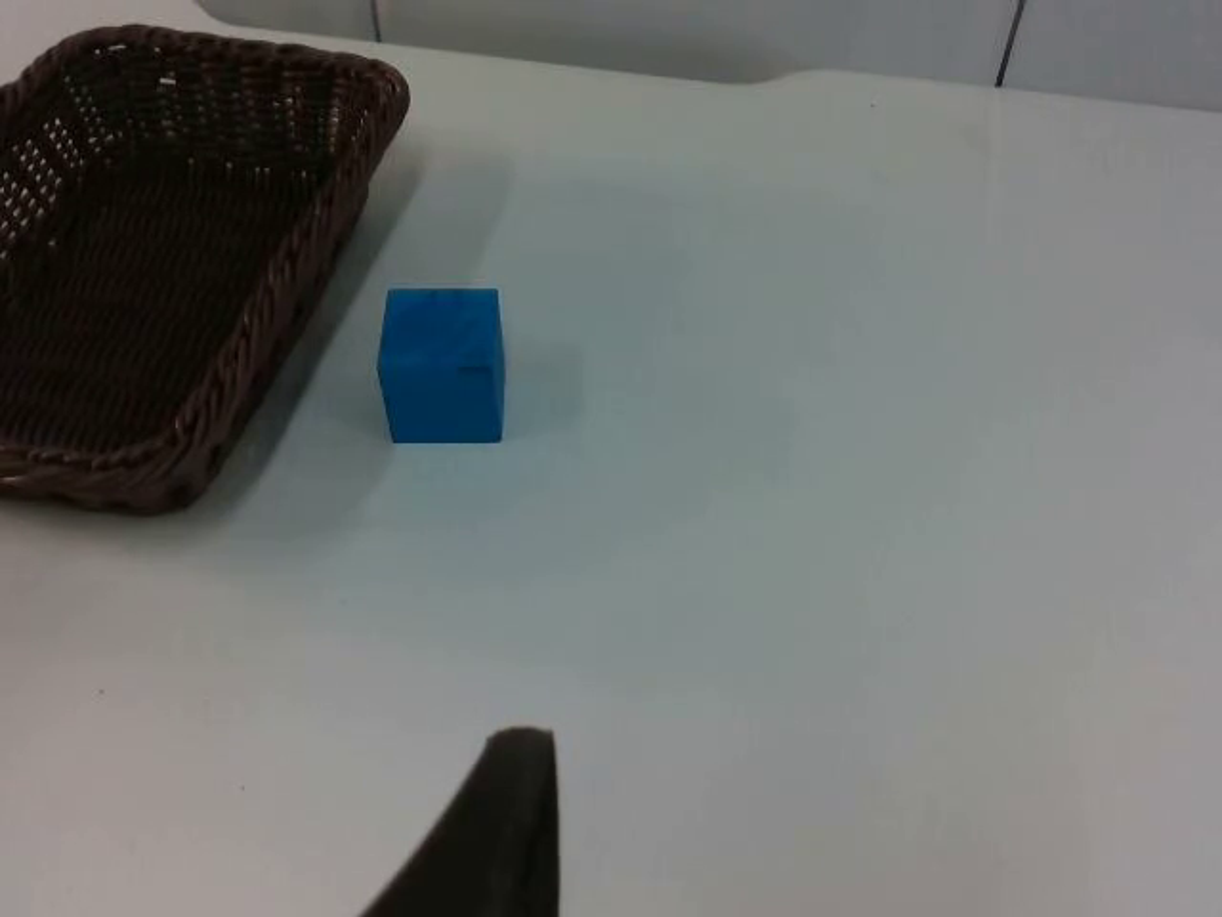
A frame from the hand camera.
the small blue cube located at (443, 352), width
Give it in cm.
The width across the small blue cube located at (443, 352) works out to 5.0 cm.
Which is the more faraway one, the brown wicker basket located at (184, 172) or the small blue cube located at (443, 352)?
Depth comparison of the brown wicker basket located at (184, 172) and the small blue cube located at (443, 352): the farther is the brown wicker basket.
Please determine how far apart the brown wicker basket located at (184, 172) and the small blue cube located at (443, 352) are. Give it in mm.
The vector from the brown wicker basket located at (184, 172) to the small blue cube located at (443, 352) has a length of 218 mm.
